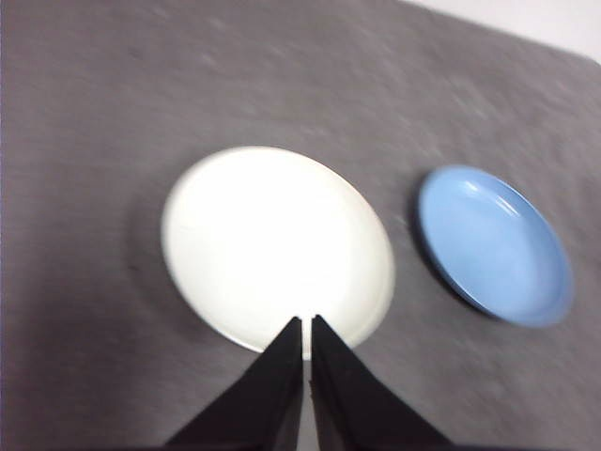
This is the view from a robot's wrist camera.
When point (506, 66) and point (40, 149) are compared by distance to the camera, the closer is point (40, 149).
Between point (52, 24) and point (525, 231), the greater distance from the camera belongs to point (525, 231).
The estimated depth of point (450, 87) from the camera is 66.5 cm.
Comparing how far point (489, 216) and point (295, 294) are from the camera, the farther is point (489, 216).
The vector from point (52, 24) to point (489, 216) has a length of 51.8 cm.
